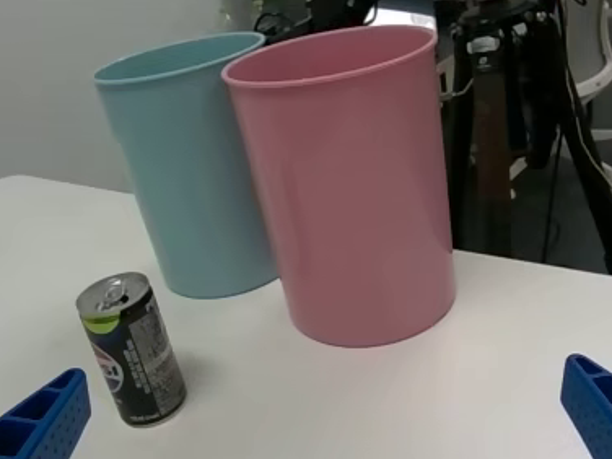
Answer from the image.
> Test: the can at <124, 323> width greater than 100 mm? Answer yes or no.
no
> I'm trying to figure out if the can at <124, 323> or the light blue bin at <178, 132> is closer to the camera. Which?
the can
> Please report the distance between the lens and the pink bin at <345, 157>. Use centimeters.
approx. 43.8 cm
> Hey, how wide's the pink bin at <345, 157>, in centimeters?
approx. 14.1 cm
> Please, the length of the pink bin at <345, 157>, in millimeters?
approx. 265 mm
